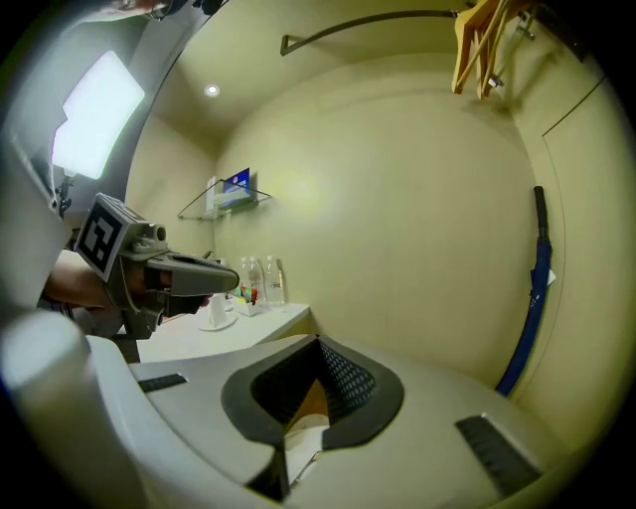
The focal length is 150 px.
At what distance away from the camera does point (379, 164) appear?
1.448ft

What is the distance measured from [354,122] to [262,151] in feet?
1.565

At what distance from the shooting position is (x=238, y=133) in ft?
2.467

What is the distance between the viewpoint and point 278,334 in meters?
0.435

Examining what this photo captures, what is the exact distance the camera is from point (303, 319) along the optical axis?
0.569m

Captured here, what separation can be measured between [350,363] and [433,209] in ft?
1.631

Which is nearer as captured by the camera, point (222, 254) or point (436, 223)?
point (436, 223)

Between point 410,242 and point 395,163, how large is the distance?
0.867ft

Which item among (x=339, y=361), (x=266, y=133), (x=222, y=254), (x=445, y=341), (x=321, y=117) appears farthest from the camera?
(x=222, y=254)

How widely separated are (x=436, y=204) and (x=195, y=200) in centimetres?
93.2

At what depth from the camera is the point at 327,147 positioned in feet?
1.692

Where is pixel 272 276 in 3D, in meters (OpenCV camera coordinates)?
(-0.200, 0.087, 0.633)

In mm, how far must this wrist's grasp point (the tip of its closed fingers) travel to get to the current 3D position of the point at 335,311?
482

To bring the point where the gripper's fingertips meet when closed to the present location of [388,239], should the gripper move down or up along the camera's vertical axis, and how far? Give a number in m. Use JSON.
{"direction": "up", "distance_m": 0.110}

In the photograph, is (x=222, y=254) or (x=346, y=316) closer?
(x=346, y=316)

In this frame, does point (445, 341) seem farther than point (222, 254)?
No

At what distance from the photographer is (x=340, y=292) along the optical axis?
54.2 centimetres

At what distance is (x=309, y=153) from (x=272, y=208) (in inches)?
11.29

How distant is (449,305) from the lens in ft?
1.225

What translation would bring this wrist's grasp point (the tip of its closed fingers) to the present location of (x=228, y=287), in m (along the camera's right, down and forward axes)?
(-0.101, -0.016, 0.054)

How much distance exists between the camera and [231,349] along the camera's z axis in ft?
1.049

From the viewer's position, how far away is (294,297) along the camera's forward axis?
24.93 inches

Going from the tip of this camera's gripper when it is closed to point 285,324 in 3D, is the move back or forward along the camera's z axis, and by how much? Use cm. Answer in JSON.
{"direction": "forward", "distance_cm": 36.3}

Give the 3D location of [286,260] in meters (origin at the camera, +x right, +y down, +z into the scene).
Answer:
(-0.138, 0.018, 0.636)

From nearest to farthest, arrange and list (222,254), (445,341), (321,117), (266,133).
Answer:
1. (445,341)
2. (321,117)
3. (266,133)
4. (222,254)

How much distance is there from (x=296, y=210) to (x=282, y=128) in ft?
1.493

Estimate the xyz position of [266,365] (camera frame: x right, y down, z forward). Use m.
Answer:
(-0.027, 0.056, 0.066)
